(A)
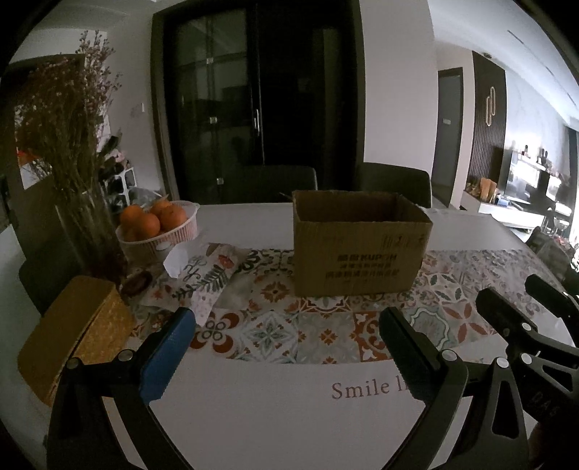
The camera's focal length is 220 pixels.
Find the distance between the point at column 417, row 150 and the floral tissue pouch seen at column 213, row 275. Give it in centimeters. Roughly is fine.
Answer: 164
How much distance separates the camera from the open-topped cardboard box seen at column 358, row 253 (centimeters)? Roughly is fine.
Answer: 34
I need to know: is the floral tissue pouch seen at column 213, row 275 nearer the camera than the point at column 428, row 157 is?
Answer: Yes.
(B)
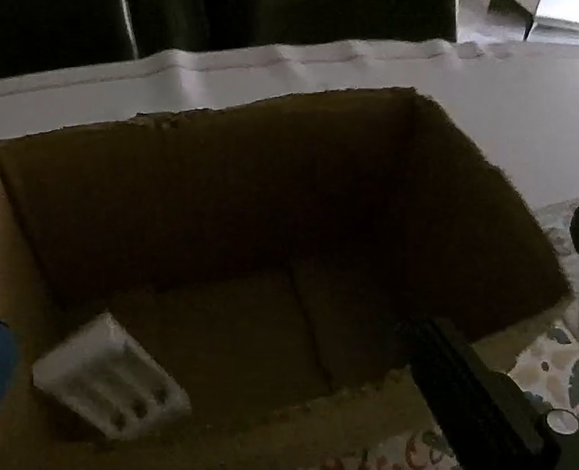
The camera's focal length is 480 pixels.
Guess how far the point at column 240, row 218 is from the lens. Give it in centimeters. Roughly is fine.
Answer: 28
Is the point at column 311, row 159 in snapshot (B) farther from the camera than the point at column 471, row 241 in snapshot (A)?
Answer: No.
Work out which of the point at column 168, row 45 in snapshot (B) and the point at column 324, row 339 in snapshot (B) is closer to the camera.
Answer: point at column 324, row 339 in snapshot (B)
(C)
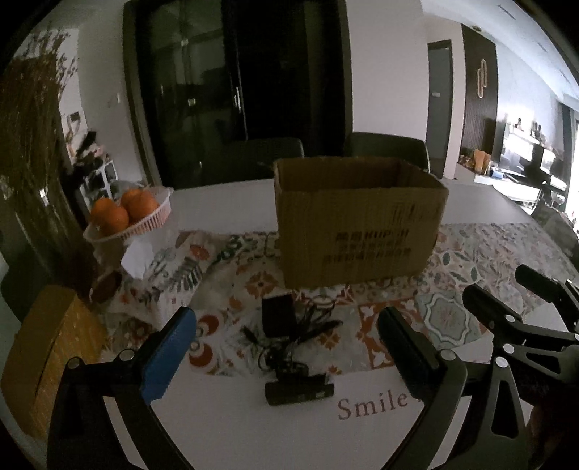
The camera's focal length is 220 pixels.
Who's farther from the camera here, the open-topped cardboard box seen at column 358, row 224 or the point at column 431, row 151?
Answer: point at column 431, row 151
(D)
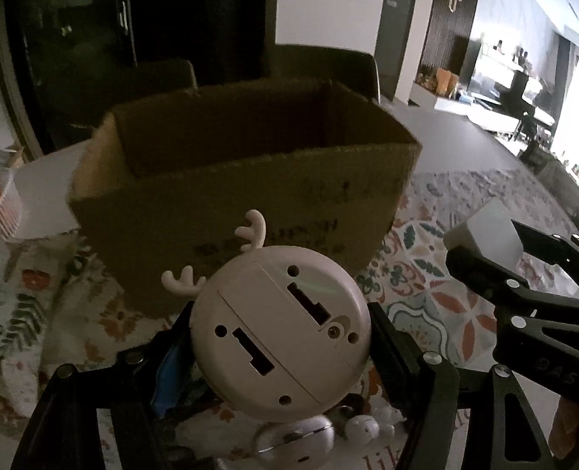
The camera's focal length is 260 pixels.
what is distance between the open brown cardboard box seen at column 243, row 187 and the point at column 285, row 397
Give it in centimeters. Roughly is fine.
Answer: 10
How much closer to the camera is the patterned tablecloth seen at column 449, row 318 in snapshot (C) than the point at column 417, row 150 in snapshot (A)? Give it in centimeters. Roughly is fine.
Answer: 109
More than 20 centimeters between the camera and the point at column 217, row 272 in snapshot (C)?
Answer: Yes.
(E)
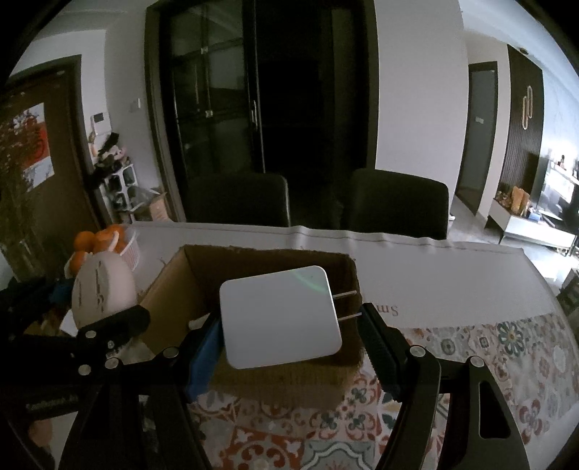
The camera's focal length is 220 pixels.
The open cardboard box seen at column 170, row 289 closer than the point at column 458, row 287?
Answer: Yes.
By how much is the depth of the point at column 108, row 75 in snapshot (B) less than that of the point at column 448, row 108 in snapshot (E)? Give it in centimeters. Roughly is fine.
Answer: 41
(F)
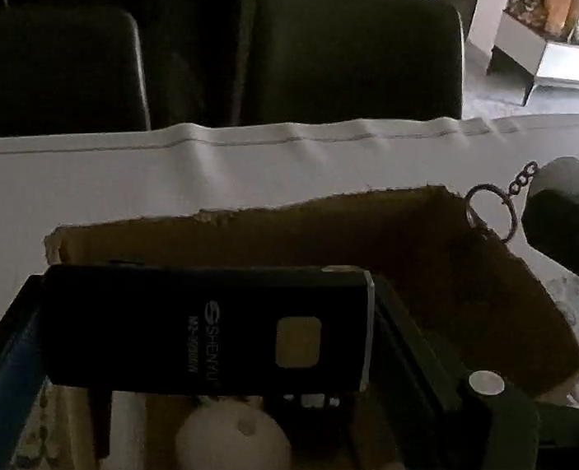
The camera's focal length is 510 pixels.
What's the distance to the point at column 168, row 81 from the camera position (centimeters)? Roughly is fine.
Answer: 158
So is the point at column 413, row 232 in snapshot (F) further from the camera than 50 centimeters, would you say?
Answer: No.
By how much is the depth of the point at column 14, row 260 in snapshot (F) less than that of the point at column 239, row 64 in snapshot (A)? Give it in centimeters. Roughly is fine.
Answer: 79
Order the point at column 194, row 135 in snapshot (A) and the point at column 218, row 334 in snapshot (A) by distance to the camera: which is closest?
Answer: point at column 218, row 334 in snapshot (A)
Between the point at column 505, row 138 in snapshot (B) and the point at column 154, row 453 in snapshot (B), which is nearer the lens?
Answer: point at column 154, row 453 in snapshot (B)
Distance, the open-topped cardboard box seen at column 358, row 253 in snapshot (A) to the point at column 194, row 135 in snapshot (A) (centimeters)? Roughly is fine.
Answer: 166
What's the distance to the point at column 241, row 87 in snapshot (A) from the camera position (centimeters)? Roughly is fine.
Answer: 128
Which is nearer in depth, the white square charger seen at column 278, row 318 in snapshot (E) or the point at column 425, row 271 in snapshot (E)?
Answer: white square charger seen at column 278, row 318 in snapshot (E)
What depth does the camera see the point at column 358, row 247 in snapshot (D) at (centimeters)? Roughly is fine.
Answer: 22
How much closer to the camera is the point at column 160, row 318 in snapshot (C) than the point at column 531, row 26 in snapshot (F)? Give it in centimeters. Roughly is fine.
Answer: 205
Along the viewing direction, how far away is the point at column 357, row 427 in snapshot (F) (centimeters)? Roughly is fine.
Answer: 32
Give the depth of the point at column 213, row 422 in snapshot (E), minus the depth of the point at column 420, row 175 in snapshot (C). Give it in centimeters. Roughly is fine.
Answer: -8
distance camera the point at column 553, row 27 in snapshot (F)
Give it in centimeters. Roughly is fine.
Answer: 226
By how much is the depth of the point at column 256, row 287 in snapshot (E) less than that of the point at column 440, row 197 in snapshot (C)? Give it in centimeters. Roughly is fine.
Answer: 13
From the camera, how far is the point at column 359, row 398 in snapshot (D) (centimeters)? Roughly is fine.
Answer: 18
